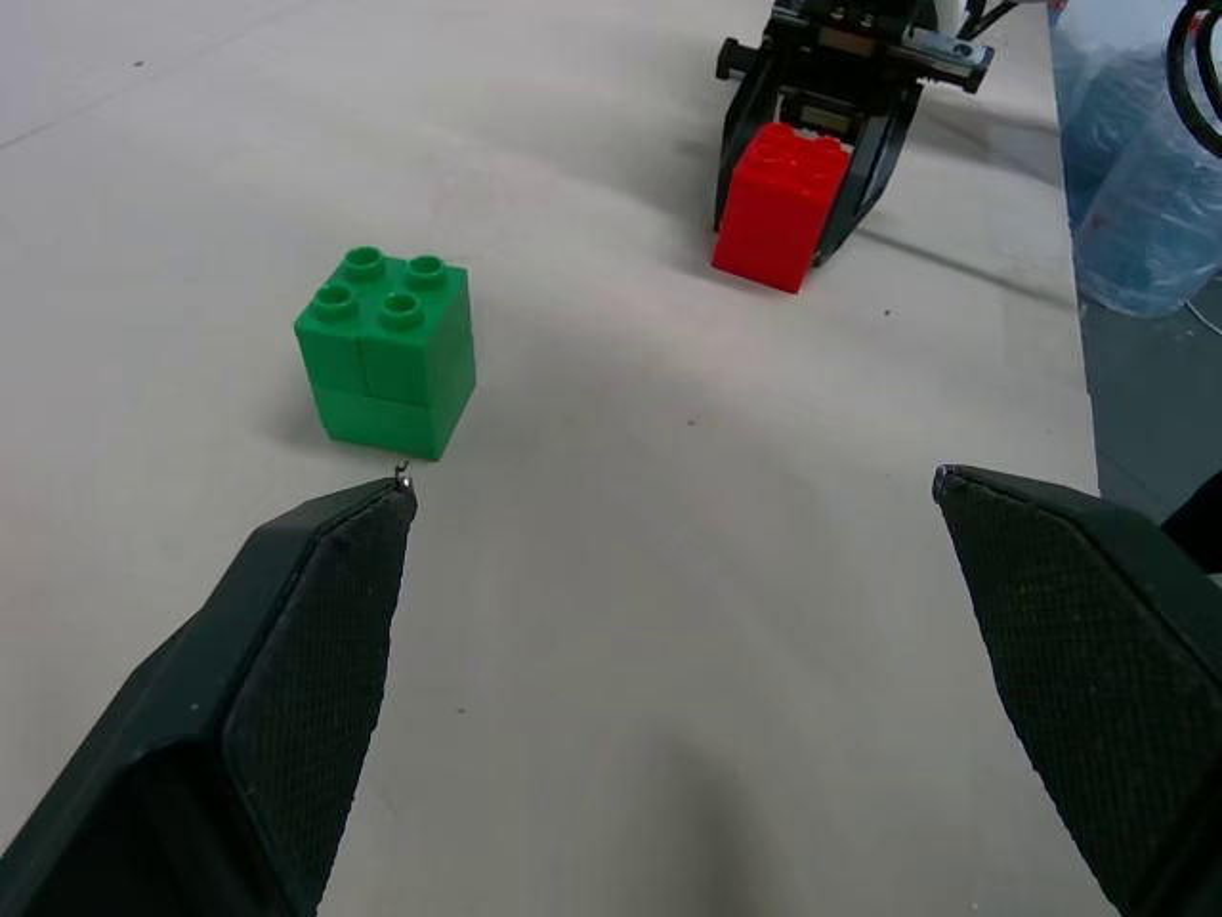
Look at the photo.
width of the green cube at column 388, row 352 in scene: 0.044 m
